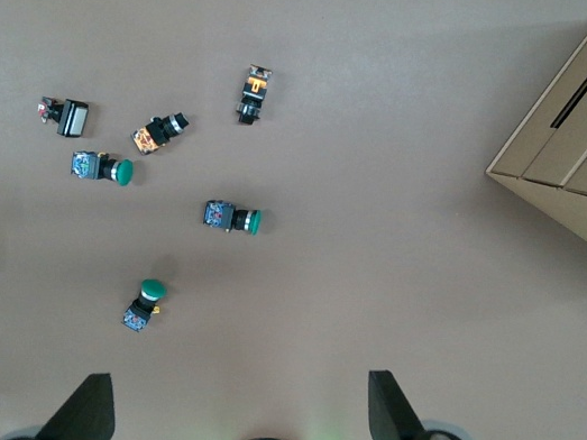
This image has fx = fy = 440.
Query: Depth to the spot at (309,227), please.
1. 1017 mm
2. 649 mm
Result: 2
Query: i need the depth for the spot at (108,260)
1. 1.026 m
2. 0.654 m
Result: 2
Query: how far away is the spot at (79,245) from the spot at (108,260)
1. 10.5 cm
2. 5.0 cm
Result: 2
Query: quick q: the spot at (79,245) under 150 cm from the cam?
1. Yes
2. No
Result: 1
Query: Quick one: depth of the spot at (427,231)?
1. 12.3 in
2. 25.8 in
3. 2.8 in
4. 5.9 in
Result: 2
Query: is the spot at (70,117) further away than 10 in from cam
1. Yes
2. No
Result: 1
